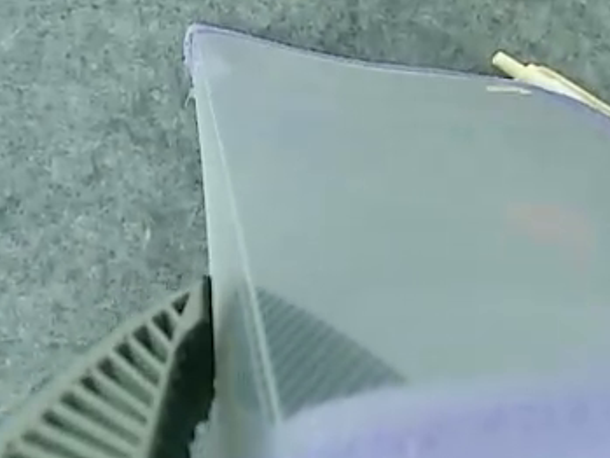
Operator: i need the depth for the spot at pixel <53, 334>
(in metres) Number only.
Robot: 0.228
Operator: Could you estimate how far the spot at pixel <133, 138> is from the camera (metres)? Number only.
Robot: 0.232
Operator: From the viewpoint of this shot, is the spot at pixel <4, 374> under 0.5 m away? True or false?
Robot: true
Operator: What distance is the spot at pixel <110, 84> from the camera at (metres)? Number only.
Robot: 0.231
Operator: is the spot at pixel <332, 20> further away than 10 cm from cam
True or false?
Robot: true
